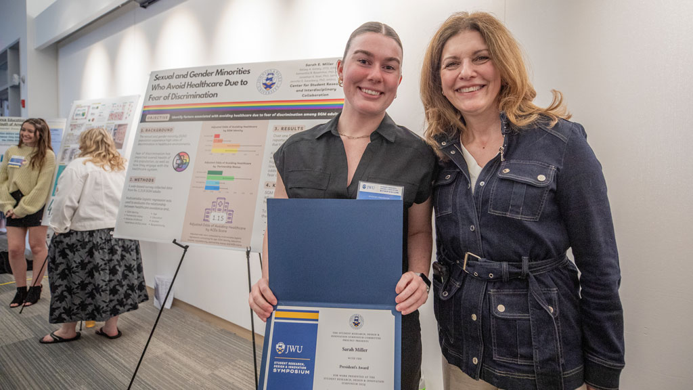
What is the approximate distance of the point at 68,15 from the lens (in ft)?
16.4

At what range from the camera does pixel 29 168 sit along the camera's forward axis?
3.64 m

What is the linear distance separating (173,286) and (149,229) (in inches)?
81.1

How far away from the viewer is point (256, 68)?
1.97 m

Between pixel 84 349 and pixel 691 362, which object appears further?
pixel 84 349

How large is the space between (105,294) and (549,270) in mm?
3181

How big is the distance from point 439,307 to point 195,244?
1.36 m

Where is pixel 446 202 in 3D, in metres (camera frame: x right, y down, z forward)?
(0.31, 0.02, 1.07)

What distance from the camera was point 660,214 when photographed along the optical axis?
1383mm

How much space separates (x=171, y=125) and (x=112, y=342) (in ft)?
6.63

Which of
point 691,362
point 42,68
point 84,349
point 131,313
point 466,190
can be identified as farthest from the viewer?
point 42,68

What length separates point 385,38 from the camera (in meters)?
1.12

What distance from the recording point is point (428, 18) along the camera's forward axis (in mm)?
2027

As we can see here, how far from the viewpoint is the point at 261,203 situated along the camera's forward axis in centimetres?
182

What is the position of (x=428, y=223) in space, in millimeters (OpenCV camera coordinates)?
(288, 101, 1218)

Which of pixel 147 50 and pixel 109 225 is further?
pixel 147 50

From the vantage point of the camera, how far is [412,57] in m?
2.12

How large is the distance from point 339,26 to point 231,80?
36.5 inches

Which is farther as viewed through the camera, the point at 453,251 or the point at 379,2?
the point at 379,2

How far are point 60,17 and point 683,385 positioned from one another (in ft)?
24.8

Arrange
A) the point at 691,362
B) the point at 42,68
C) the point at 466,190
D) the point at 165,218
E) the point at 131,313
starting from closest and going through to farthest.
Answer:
the point at 466,190 → the point at 691,362 → the point at 165,218 → the point at 131,313 → the point at 42,68

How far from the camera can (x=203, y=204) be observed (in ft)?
6.20

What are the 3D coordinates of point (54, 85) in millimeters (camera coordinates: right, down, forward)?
(-5009, -1875, 5961)
